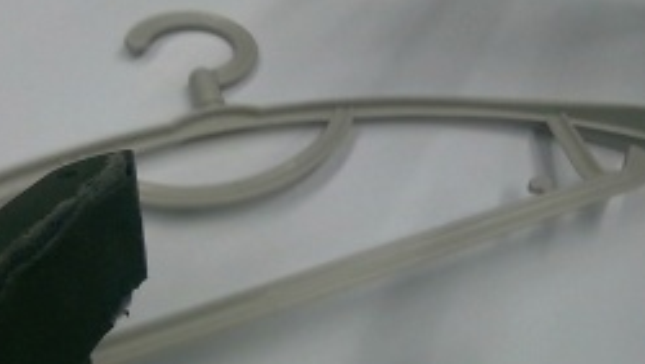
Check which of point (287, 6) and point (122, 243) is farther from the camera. The more distant is point (287, 6).
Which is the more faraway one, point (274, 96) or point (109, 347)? That's point (274, 96).
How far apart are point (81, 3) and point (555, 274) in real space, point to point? Roughly 28.1 cm.
